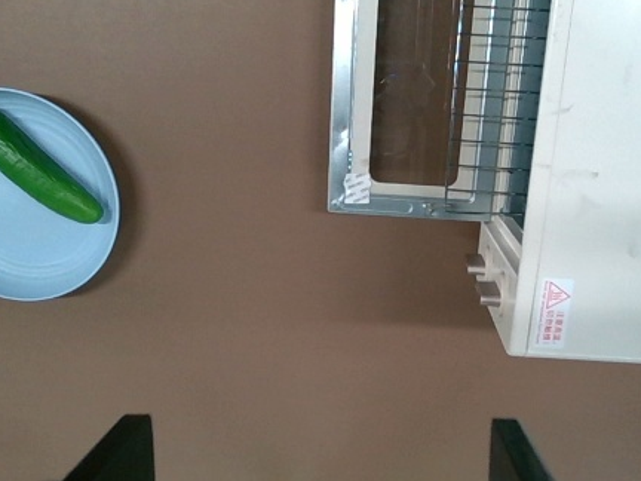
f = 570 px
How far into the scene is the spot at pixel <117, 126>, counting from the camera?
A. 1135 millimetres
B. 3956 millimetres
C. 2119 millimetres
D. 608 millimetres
D. 608 millimetres
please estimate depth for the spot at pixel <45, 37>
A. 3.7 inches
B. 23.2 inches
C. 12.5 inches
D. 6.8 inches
B. 23.2 inches
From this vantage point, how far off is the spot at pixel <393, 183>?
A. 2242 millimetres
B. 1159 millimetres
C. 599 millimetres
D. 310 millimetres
C. 599 millimetres
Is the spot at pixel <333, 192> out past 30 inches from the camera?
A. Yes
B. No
B. No
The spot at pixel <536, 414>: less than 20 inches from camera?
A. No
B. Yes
A. No
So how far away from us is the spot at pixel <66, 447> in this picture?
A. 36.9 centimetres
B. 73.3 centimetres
B. 73.3 centimetres
